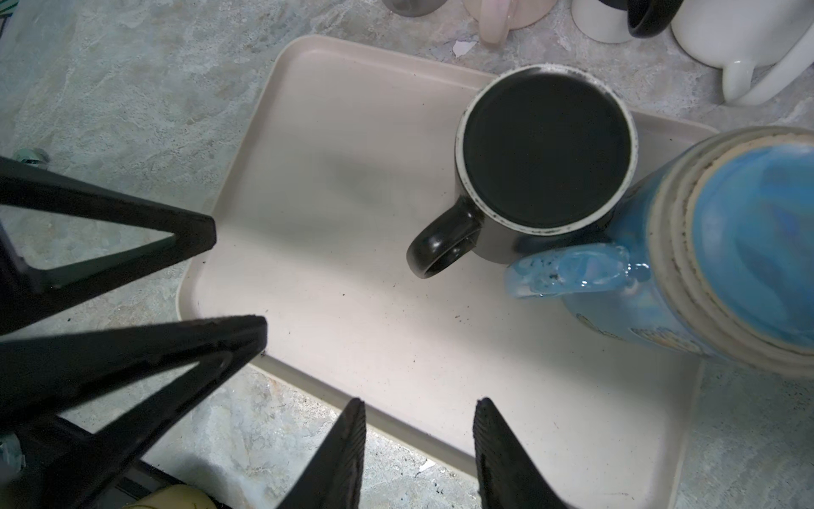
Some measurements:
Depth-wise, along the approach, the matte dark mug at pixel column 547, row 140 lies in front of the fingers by 0.082 m.
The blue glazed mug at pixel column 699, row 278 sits 0.099 m from the camera.
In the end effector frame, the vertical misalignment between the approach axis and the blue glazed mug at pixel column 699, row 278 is 0.036 m up.
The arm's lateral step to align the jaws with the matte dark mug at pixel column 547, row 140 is 0.062 m to the right.
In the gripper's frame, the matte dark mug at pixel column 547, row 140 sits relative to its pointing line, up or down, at 0.071 m up.
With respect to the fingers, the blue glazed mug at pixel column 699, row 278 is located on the right.
